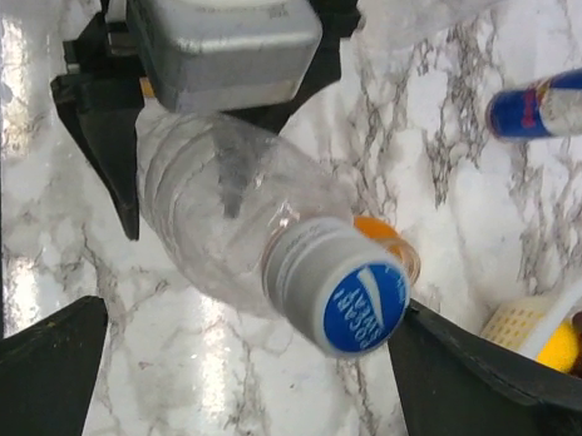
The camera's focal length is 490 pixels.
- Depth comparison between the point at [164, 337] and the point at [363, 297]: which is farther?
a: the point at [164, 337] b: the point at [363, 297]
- a: the point at [164, 337]
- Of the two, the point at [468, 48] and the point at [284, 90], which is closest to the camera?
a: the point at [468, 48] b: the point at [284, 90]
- b: the point at [284, 90]
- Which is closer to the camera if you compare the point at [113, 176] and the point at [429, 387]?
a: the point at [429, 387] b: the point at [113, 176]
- a: the point at [429, 387]
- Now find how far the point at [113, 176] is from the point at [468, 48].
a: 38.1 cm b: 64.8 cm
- a: 38.1 cm
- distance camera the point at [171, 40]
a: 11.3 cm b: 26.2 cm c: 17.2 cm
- a: 11.3 cm
